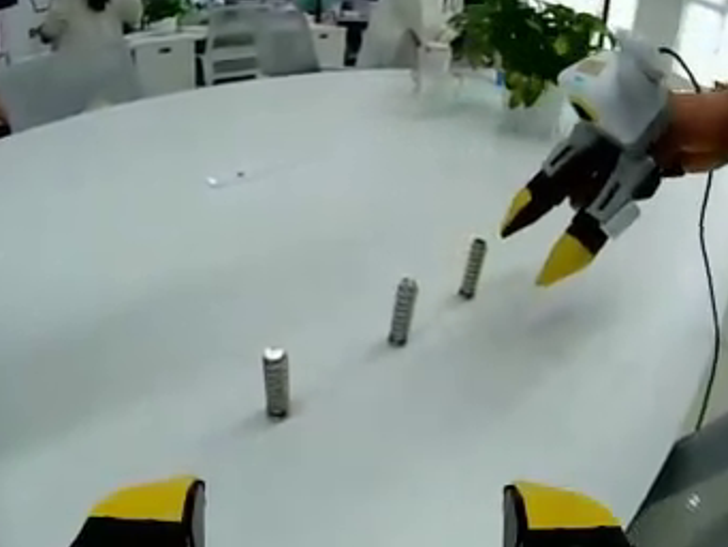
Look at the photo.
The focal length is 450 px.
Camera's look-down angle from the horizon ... 35 deg
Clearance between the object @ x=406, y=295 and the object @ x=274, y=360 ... 100 millimetres
